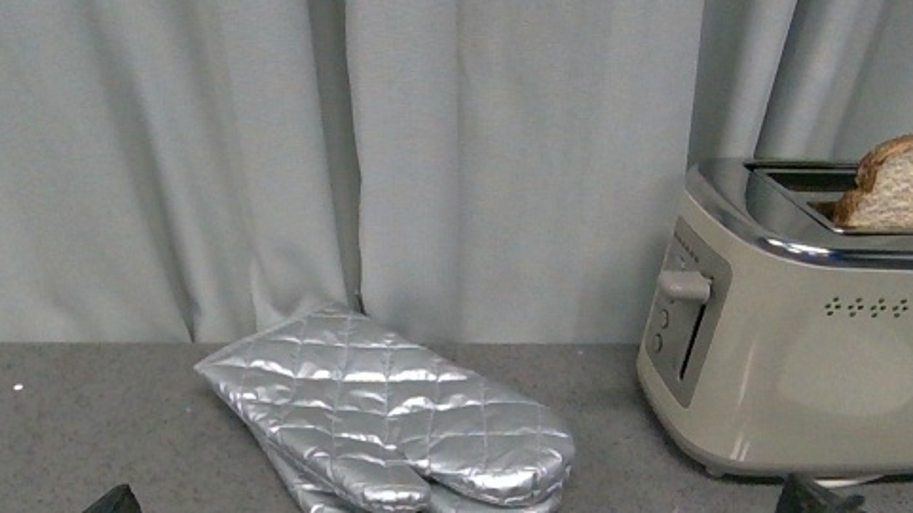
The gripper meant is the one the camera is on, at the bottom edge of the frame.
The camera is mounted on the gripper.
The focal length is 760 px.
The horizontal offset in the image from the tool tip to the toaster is 10.1 inches to the right.
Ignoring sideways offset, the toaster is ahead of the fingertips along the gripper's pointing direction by 12.9 inches.
